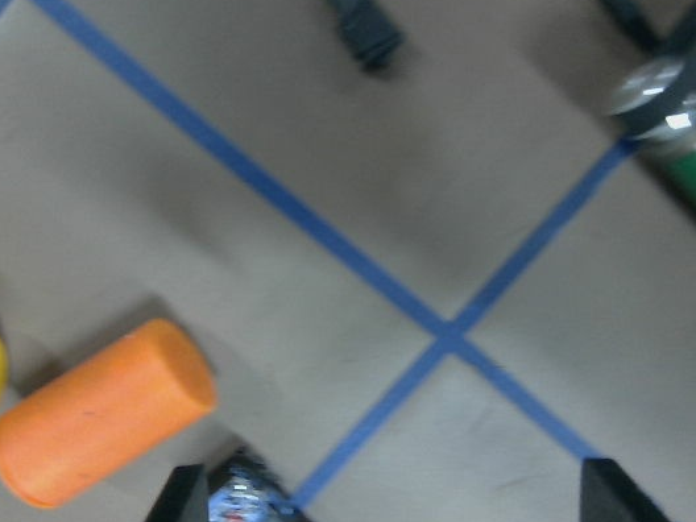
(1) is the camera less than 0.1 metres away from the surface at (x=448, y=164)
Solution: No.
(2) Camera distance of the surface at (x=339, y=236)?
Solution: About 0.282 metres.
(3) what depth is the surface at (x=595, y=314) at
Solution: About 0.296 metres.
(4) dist the surface at (x=339, y=236) to the surface at (x=419, y=230)?
Solution: About 0.037 metres.
(5) Along the viewing direction, how far away is the surface at (x=683, y=397)?
Solution: About 0.309 metres.
(6) Roughly how far is the surface at (x=307, y=208) from the surface at (x=439, y=409) in the actual scene?
Solution: About 0.119 metres.
(7) Give me the direct distance from the surface at (x=595, y=314) to the surface at (x=683, y=397).
Solution: About 0.067 metres.
(8) What's the camera's distance to the surface at (x=439, y=409)?
Solution: About 0.304 metres.
